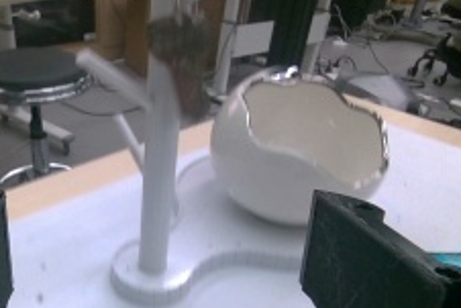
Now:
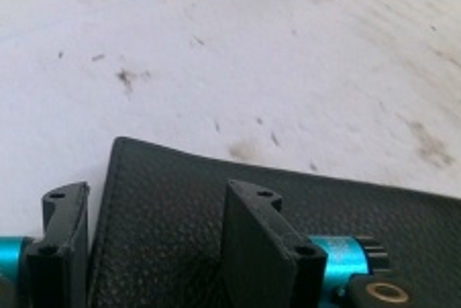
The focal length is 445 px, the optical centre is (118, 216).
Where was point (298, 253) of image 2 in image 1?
on the gripper
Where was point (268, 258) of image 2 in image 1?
on the gripper
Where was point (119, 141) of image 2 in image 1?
out of view
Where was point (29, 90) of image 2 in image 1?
out of view
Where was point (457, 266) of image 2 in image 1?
out of view
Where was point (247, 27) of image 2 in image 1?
out of view
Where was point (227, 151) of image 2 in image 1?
out of view
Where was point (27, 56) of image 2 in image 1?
out of view
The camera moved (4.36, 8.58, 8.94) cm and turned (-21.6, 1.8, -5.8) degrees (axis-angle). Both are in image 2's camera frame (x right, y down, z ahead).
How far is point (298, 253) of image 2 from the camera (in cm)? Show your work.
Match in image 1: it moves with the camera, so can't triangulate
Estimated depth ≈ 7.2 cm
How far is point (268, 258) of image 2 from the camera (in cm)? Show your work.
Match in image 1: it moves with the camera, so can't triangulate
Estimated depth ≈ 8.0 cm
